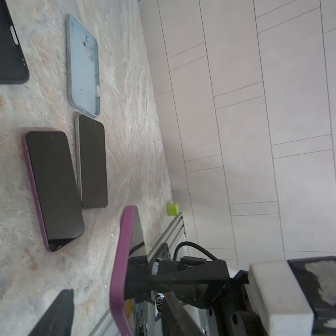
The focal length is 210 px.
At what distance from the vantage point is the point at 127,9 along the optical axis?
0.589 m

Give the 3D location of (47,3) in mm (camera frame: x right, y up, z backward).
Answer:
(-185, 238, -297)

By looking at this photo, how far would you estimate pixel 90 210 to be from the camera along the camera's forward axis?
0.320 metres

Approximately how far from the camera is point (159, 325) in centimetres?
23.0

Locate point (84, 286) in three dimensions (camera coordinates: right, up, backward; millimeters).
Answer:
(-126, -167, -282)

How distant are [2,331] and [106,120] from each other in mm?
345

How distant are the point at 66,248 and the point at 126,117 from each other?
320 millimetres

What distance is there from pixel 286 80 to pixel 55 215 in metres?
0.690

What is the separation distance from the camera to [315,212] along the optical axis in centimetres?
70.4

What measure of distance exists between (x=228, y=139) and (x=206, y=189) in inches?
6.78

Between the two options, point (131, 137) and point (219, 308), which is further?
point (131, 137)

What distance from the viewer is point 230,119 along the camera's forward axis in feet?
2.391

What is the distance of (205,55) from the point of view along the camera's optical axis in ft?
2.367

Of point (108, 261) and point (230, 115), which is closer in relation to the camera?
point (108, 261)

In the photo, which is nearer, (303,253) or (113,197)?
(113,197)

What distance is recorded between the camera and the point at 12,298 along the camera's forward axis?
0.587 feet

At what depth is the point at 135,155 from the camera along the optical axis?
1.670 ft
